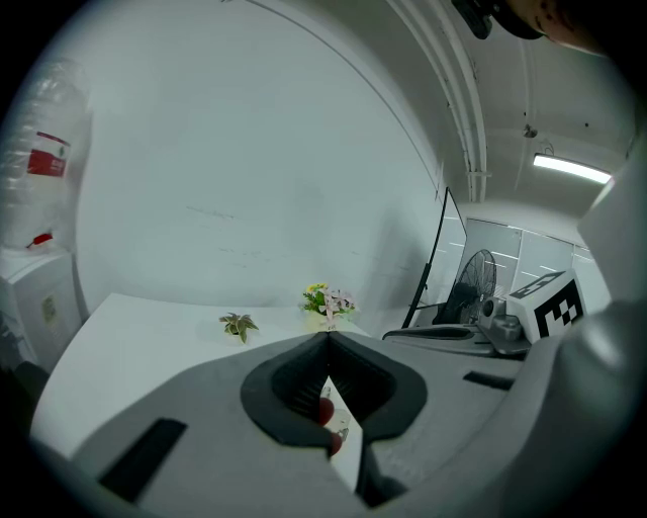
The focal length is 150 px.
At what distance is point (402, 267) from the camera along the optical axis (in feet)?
4.584

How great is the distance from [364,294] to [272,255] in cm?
75.1

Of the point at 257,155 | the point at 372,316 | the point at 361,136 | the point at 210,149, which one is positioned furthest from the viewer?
the point at 372,316

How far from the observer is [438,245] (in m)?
0.915

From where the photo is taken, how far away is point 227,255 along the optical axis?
49.4 centimetres

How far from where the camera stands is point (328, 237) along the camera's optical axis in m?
0.749

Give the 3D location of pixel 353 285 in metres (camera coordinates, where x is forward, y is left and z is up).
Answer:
(0.972, -0.183, -0.180)

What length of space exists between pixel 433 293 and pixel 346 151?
4.056ft

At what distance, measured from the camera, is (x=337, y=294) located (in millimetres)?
497

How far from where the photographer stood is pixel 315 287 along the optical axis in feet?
1.819

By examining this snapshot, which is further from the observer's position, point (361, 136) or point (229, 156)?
point (361, 136)

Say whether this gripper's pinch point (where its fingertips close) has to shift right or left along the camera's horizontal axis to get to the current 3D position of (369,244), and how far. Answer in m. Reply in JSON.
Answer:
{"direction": "right", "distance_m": 0.281}

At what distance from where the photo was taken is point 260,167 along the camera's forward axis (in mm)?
485

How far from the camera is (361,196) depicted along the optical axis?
823mm

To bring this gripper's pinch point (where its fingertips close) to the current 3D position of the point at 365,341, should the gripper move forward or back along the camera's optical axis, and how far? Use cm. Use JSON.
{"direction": "back", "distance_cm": 1.8}

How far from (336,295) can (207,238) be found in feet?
1.559

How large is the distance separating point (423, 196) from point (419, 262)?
30.14 inches

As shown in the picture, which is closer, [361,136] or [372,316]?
[361,136]

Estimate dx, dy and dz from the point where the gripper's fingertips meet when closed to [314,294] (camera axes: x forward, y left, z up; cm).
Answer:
(39.3, 4.2, -7.0)

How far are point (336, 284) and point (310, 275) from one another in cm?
19.7

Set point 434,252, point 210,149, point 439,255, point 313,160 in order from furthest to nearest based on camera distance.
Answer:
point 439,255 > point 434,252 > point 313,160 > point 210,149

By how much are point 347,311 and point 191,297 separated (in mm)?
556

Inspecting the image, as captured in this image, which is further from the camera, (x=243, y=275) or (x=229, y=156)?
(x=243, y=275)

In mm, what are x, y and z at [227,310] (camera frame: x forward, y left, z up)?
(460, 335, -179)

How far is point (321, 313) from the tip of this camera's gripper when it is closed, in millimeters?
403

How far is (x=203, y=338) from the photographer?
0.987ft

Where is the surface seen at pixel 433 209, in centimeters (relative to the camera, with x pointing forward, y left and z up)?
(165.0, -136.5, 61.1)
